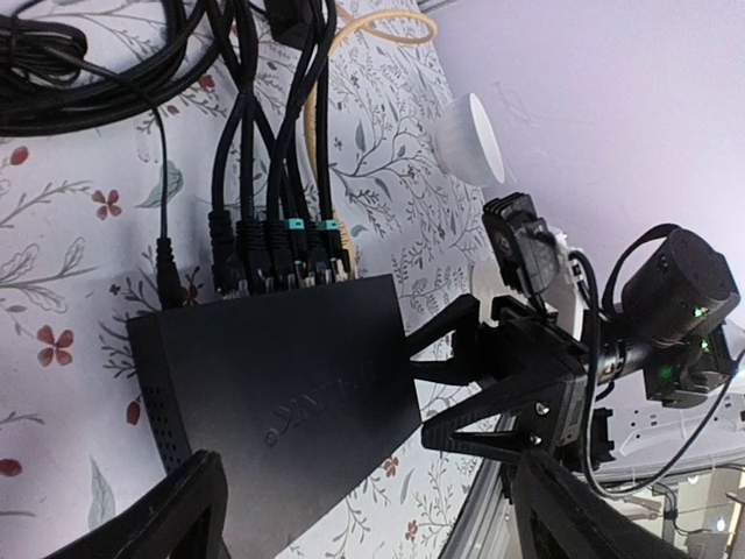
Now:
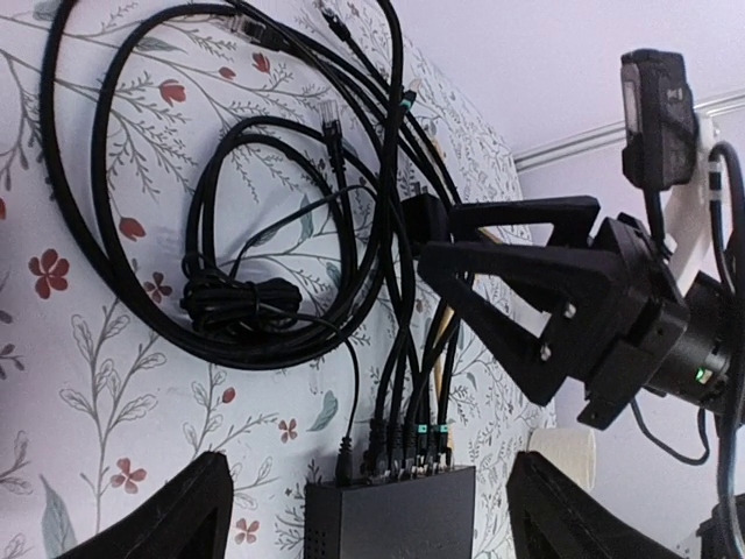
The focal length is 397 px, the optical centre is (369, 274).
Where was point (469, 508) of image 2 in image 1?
[400, 327]
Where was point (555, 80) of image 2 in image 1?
out of view
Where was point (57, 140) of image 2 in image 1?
out of view
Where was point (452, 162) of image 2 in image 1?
out of view
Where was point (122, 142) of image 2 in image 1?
out of view
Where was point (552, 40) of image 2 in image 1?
out of view
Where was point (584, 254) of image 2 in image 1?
moved
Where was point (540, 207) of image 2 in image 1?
moved
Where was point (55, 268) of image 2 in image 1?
out of view
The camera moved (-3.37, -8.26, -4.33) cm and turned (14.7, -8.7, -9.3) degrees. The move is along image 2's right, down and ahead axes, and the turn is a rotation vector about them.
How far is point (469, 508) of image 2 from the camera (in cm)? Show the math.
Same point in image 1: (400, 327)
Lens distortion: too large to triangulate
Depth: about 26.3 cm
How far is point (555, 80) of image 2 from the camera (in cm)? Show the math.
Same point in image 1: out of view, so can't triangulate
Depth: about 51.6 cm
